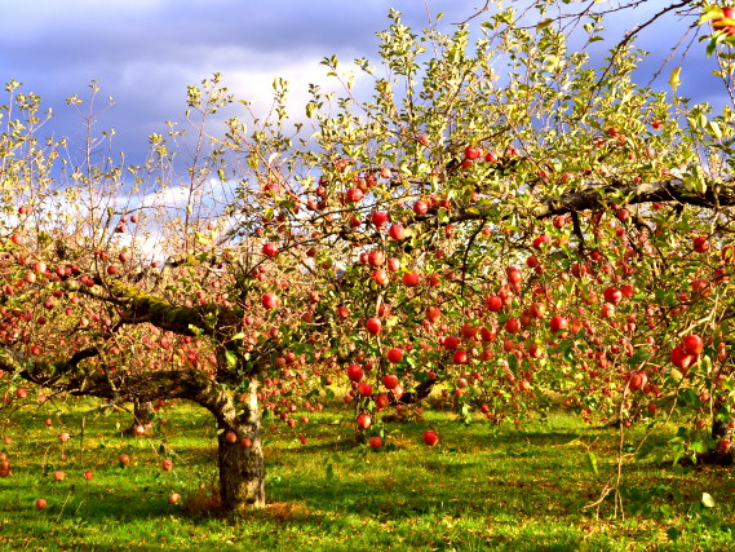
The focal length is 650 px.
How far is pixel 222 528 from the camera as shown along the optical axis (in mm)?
10847

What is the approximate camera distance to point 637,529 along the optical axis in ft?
35.9

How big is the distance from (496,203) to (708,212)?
297cm

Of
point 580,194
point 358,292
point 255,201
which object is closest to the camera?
point 580,194

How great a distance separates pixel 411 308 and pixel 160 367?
28.9ft

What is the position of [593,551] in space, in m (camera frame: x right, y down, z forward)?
(3.25, 3.95, 9.31)

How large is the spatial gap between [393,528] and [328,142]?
22.5ft

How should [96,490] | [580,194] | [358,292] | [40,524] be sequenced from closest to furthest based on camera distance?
[580,194]
[358,292]
[40,524]
[96,490]

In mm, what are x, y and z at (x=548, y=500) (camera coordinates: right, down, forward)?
(3600, 4473, 12913)

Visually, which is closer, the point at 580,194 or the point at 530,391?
the point at 580,194

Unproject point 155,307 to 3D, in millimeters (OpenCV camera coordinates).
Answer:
(-3343, 490, 10392)

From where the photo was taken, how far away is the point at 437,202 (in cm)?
491

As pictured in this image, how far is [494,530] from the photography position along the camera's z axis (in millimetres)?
10798

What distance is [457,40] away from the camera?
7.80 meters

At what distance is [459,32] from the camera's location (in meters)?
7.54

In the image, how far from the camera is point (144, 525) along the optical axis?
11.2m

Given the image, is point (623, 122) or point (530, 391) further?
point (530, 391)

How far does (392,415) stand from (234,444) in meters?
12.2

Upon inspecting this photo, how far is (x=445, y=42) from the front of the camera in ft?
29.5

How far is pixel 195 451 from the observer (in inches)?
713

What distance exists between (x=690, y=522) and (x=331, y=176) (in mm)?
8921

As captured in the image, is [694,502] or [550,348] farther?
[694,502]

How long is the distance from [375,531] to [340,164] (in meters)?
7.01
